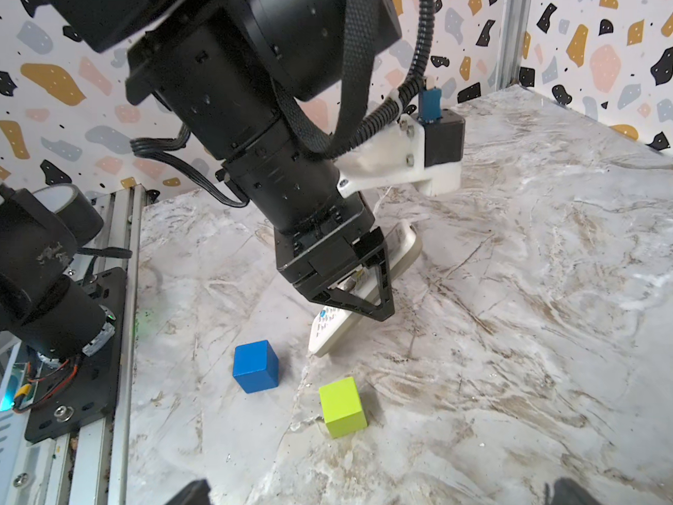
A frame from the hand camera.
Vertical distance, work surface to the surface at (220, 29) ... 24 cm
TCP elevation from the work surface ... 17 cm
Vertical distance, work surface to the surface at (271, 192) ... 17 cm
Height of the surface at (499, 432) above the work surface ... 0 cm
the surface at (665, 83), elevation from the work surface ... 6 cm
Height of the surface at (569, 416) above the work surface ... 0 cm
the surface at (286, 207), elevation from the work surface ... 16 cm
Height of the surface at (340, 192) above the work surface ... 15 cm
